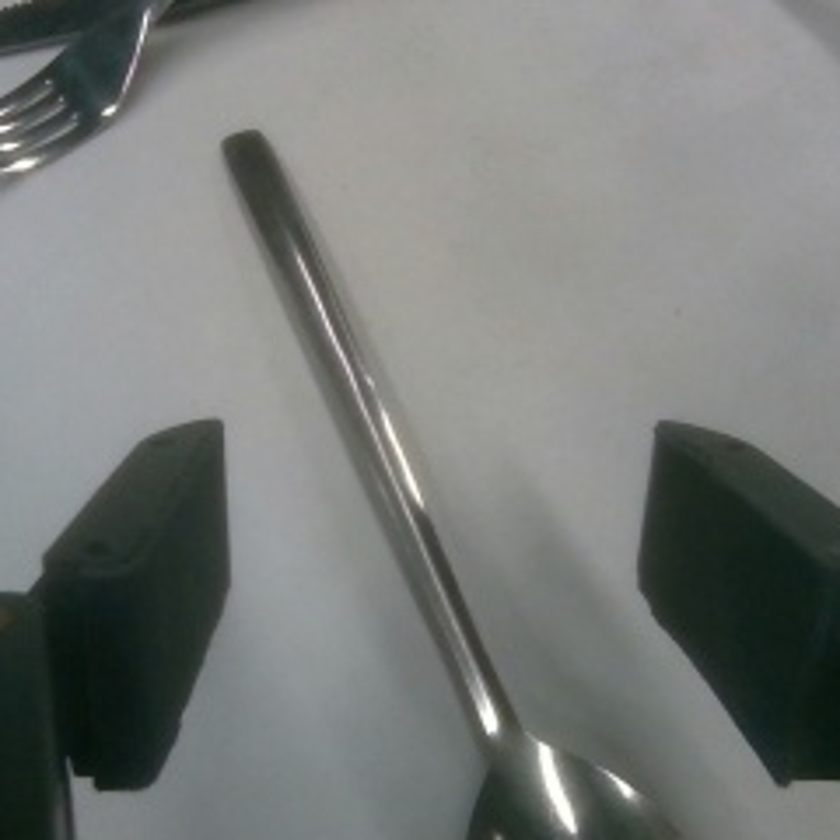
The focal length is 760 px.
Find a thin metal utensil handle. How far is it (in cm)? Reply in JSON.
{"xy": [257, 169], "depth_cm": 16.2}
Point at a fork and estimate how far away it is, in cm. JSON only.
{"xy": [15, 134], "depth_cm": 17.2}
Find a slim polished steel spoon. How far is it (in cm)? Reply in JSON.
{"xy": [551, 796], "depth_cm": 11.7}
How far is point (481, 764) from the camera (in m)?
0.122
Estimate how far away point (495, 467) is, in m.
0.138
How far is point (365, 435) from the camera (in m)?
0.142
